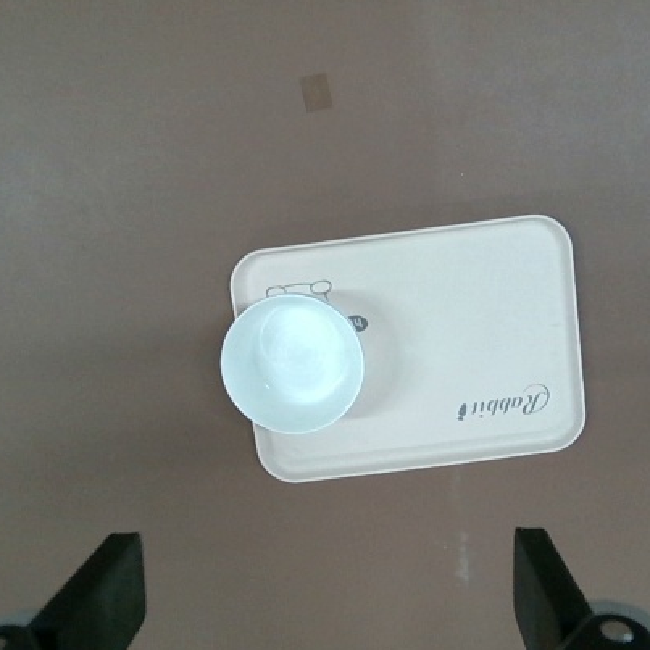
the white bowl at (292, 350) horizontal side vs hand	left
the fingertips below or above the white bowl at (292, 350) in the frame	below
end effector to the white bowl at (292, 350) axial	39.5 cm
